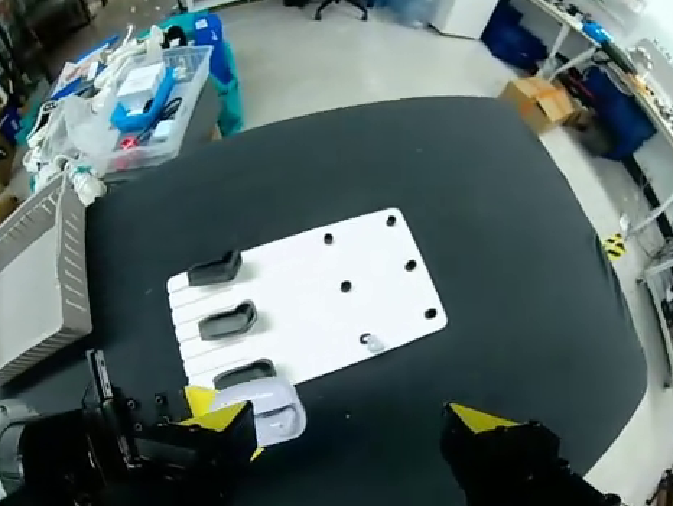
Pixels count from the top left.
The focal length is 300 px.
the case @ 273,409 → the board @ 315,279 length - 20 cm
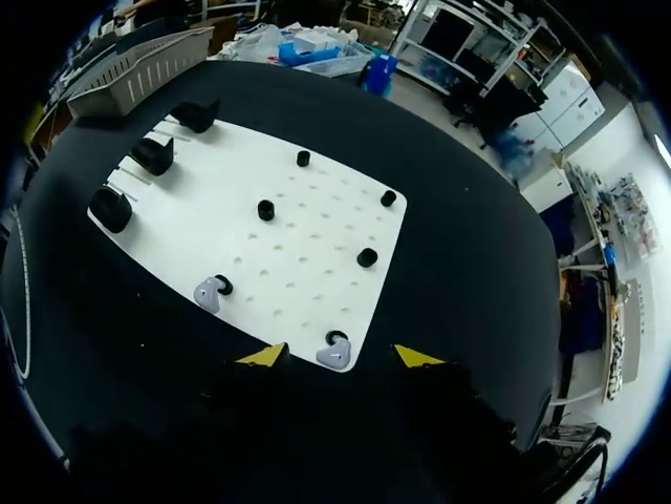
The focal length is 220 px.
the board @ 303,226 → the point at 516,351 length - 28 cm
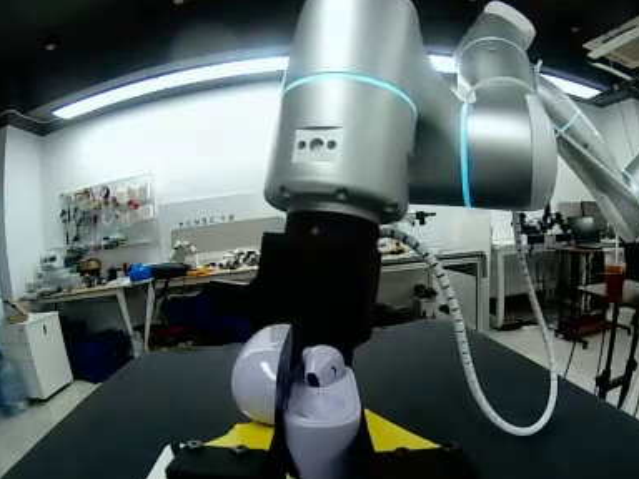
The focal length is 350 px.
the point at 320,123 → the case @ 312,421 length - 16 cm
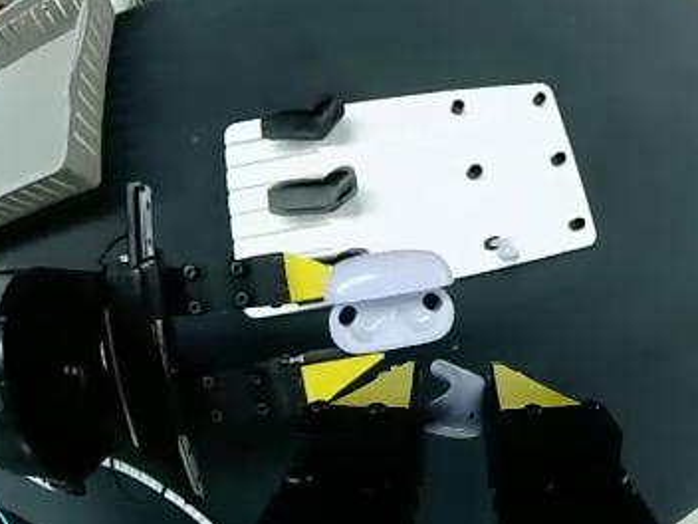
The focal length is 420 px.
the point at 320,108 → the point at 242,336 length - 19 cm
